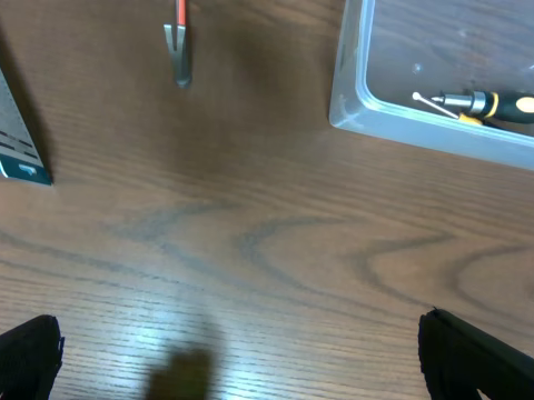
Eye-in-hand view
In gripper coordinates, how is the screwdriver located at (510, 107) offset from the fingertips? Answer in inches. Reply in plain English.
Looks like 10.4 inches right, 0.0 inches up and 11.3 inches forward.

